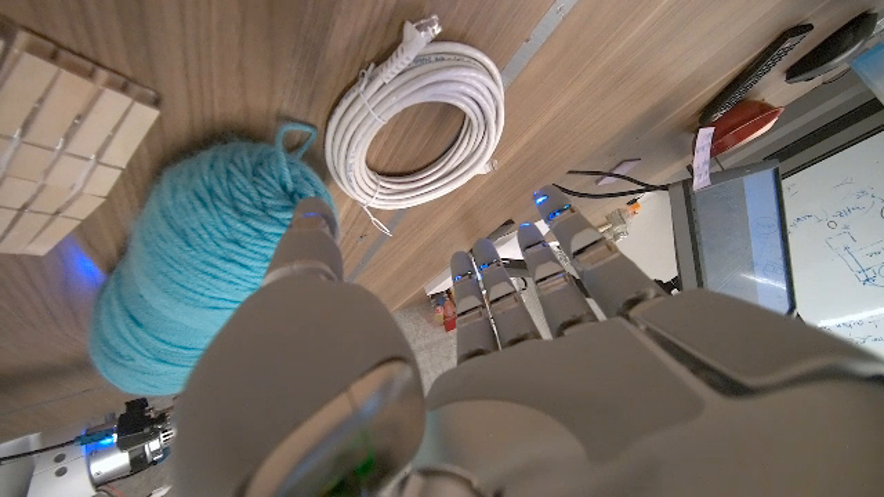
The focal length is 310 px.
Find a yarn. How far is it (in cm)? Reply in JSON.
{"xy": [225, 195], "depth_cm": 16.3}
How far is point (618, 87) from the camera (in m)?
0.332
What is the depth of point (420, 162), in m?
0.303
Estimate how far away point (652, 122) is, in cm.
48.9
